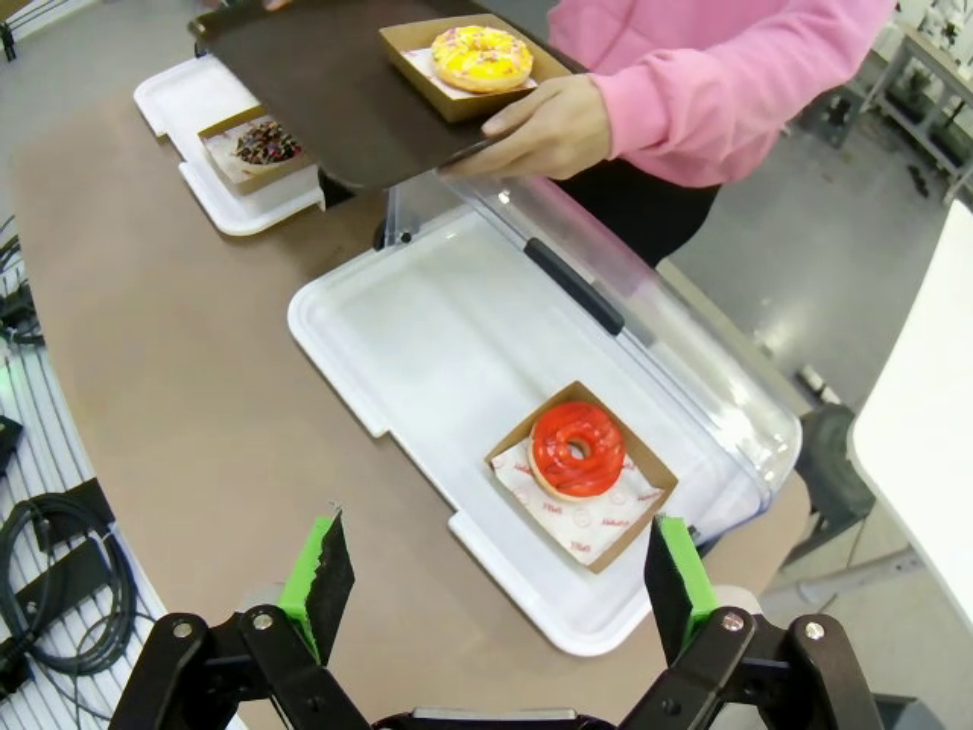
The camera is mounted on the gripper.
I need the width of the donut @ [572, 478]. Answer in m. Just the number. 0.09
